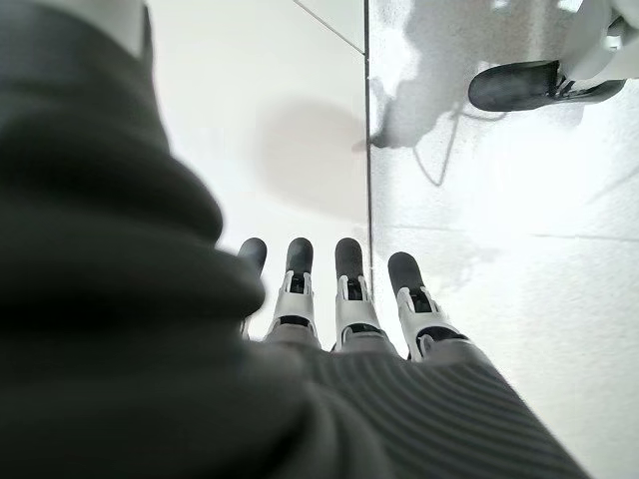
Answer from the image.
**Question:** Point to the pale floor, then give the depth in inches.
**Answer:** (499, 199), 18 inches

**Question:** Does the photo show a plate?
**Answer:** nope

